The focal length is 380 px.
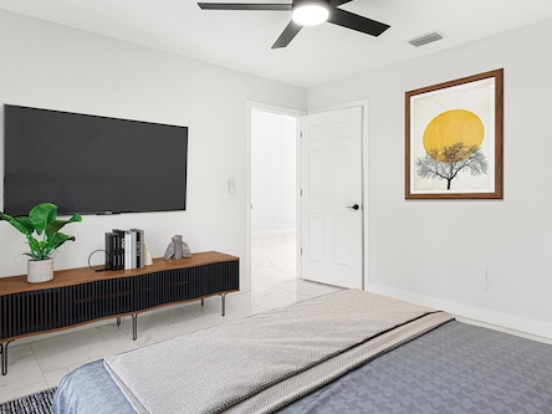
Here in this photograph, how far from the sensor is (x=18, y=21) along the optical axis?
2768mm

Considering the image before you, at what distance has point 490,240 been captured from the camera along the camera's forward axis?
346 cm

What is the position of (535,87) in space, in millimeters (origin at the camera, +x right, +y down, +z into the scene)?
(2128, -987, 3144)

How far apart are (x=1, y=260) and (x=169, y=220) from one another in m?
1.41

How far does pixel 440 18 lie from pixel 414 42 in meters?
0.51

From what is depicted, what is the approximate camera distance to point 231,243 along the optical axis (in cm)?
429

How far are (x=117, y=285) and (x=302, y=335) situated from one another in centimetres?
188

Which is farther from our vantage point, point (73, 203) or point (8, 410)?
point (73, 203)

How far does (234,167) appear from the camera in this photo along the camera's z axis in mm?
4290

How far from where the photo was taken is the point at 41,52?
2894 millimetres

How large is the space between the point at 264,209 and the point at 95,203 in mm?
5890

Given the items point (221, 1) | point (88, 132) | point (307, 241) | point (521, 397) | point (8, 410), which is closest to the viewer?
point (521, 397)

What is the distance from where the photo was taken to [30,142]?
9.29ft

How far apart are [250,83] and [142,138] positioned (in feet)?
5.04

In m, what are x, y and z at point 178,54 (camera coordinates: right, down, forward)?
(-0.99, -1.54, 3.71)

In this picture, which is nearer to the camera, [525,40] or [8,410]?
[8,410]

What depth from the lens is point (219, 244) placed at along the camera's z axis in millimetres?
4184

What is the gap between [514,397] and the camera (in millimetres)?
1149

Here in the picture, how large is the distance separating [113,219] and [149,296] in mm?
787

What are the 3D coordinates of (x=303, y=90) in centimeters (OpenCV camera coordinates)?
(37, -156, 499)

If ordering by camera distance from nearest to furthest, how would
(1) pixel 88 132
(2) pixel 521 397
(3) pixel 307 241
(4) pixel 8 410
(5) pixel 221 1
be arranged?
1. (2) pixel 521 397
2. (4) pixel 8 410
3. (5) pixel 221 1
4. (1) pixel 88 132
5. (3) pixel 307 241

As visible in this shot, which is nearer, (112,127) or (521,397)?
(521,397)

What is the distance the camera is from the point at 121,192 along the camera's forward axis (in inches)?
132
